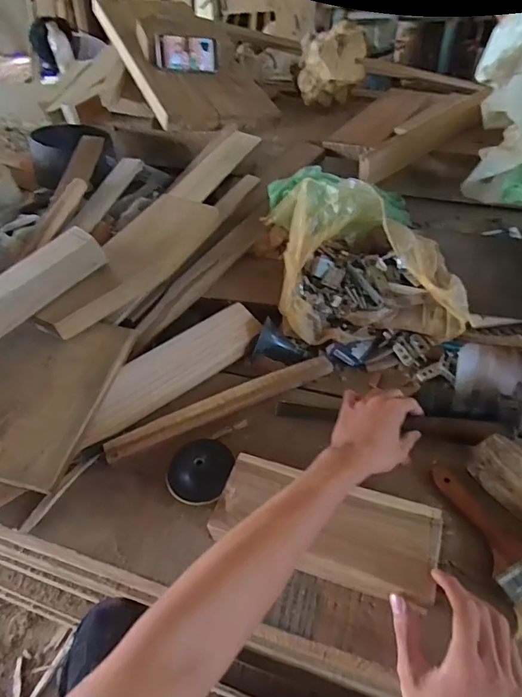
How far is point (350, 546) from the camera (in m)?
0.478
